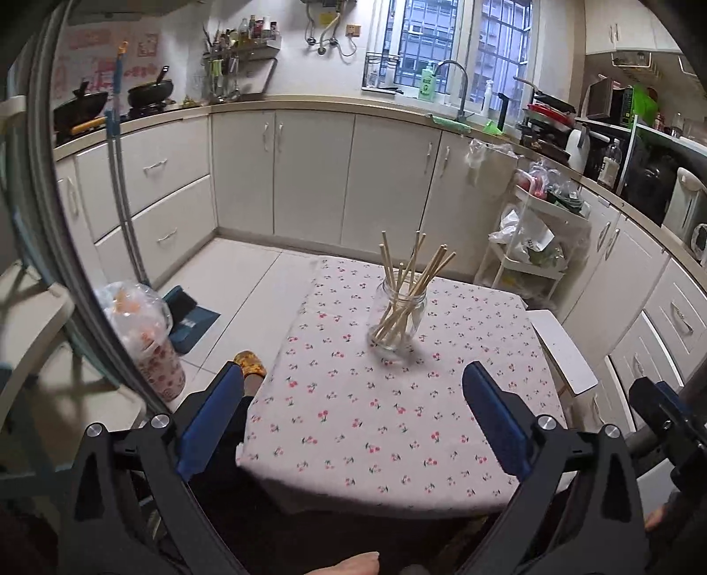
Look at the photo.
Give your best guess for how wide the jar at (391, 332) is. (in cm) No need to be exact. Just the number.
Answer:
8
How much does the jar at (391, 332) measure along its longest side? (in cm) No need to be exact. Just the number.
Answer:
12
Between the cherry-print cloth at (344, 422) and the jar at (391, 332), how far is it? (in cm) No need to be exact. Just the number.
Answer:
16
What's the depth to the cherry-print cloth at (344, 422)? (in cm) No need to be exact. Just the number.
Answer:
34
